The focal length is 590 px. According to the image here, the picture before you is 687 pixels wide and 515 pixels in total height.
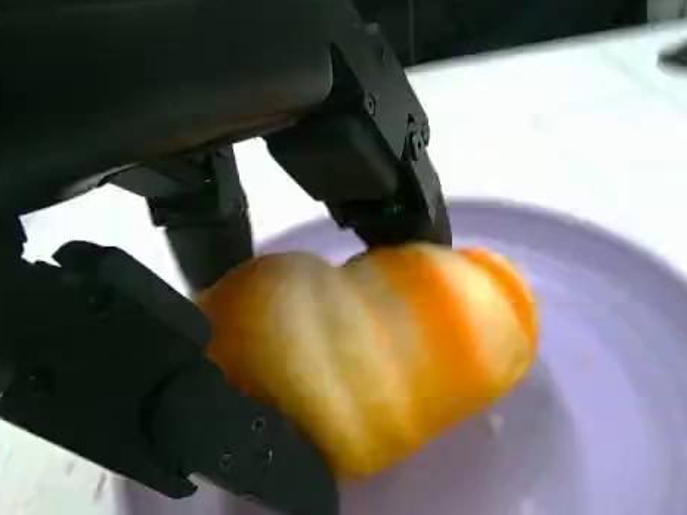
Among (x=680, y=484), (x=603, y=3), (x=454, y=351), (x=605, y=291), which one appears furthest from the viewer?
(x=603, y=3)

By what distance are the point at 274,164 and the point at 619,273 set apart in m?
0.231

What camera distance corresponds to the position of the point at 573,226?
23.7cm

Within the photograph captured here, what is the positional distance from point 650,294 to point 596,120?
0.196 m

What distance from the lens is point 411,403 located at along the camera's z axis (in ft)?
0.420

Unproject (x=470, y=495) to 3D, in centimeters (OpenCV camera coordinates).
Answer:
(3.8, 7.2, 17.5)

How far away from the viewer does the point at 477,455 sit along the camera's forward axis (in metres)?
0.186

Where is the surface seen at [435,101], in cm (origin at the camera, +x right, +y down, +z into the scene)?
(6.7, -11.6, 42.9)

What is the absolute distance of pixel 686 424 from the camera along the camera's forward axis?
0.177m

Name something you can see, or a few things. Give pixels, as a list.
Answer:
- bread [373,343]

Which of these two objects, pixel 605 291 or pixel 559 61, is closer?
pixel 605 291

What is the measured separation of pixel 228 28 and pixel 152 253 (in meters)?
0.261

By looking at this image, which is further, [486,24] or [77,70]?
[486,24]

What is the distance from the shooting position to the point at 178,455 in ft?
0.313

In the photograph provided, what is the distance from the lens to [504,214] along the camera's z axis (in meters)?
0.253

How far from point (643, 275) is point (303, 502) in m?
0.158

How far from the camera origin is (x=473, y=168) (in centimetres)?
34.1

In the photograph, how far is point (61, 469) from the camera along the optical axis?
20.7 centimetres
